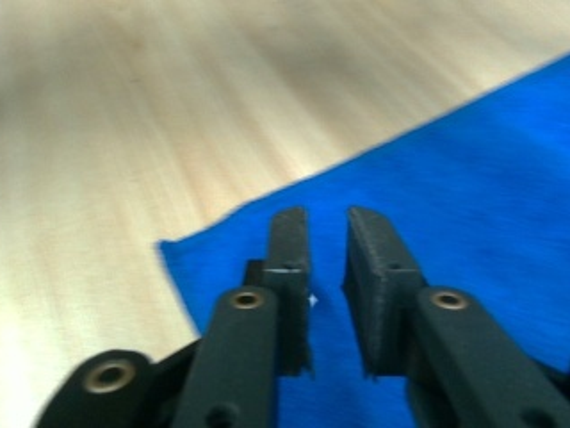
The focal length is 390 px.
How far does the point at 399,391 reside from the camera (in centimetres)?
12.2

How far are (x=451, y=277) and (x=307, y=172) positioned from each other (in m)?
0.072

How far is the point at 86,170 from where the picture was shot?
0.179 meters

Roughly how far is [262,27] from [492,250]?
0.557 ft

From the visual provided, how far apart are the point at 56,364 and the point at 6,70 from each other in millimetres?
175

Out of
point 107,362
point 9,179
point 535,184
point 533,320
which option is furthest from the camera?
point 9,179

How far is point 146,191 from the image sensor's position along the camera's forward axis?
6.73 inches

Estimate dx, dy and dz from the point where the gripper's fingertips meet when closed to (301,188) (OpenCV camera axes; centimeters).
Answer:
(-0.4, -1.9, 5.2)

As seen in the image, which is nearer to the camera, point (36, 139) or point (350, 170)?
point (350, 170)

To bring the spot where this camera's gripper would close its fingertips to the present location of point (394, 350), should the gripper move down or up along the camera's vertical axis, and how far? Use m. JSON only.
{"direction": "down", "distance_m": 0.019}

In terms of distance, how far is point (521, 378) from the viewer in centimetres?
5.1

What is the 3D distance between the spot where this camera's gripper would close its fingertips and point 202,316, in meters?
0.057

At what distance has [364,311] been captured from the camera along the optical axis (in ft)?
0.272

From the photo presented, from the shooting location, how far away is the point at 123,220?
0.165 m

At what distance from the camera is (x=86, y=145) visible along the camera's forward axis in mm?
187

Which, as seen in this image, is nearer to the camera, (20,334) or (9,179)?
(20,334)

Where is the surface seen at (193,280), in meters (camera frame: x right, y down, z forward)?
(-0.035, 0.025, 0.147)

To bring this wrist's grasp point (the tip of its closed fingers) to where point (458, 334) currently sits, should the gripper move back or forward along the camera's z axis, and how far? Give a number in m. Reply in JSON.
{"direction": "back", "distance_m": 0.052}

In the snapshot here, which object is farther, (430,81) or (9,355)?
(430,81)

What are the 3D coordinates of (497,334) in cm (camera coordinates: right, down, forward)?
(3.4, 1.9, 6.0)

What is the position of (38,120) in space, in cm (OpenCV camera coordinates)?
(-12.6, -4.8, 19.8)

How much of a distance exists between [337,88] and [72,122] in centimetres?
13.4

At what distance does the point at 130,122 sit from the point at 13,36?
0.115 m

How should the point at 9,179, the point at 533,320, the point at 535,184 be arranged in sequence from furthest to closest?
the point at 9,179, the point at 535,184, the point at 533,320

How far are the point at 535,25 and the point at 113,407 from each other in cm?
25.6

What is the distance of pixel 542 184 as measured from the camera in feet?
0.504

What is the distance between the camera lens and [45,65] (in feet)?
0.720
